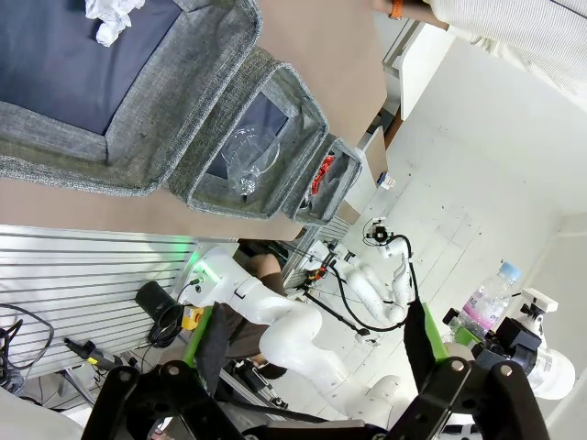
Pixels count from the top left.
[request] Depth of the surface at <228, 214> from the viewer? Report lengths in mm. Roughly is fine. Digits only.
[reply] 503
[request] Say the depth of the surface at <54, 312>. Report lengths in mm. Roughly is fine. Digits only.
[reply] 535
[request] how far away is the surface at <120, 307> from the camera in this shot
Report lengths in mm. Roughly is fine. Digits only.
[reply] 742
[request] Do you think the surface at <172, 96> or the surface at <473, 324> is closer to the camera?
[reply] surface at <172, 96>
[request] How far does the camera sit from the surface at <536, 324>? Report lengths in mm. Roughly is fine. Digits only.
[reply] 404
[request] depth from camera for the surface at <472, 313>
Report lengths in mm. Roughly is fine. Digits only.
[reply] 406
